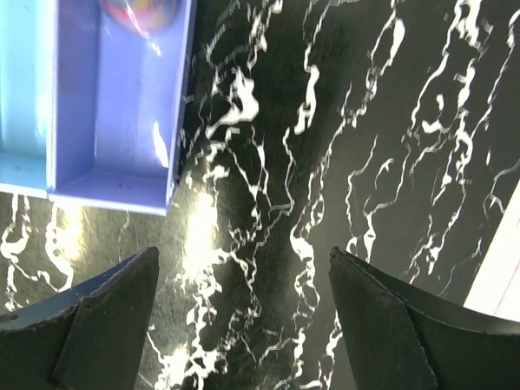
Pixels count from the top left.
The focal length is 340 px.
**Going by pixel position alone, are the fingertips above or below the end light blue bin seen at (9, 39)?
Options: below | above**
below

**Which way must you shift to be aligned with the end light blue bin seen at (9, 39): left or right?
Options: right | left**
left

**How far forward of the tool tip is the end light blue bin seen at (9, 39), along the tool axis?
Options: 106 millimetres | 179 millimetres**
179 millimetres

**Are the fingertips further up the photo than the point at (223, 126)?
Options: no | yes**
no

